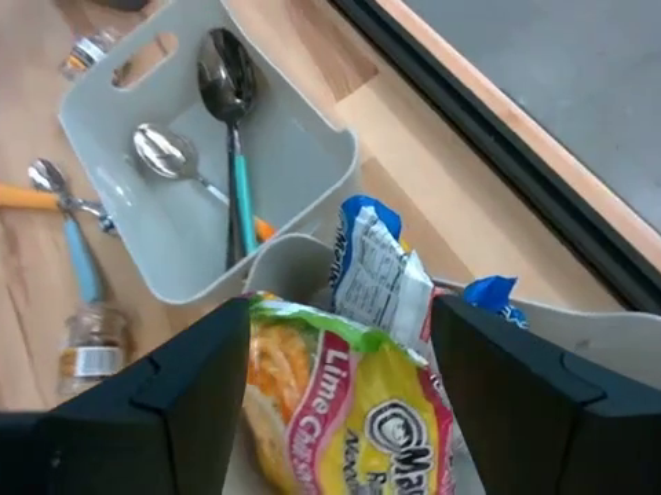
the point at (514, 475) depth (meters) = 0.08
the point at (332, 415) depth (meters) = 0.18
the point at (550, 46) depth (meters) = 1.22
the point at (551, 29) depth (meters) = 1.24
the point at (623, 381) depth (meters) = 0.07
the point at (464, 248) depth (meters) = 0.28
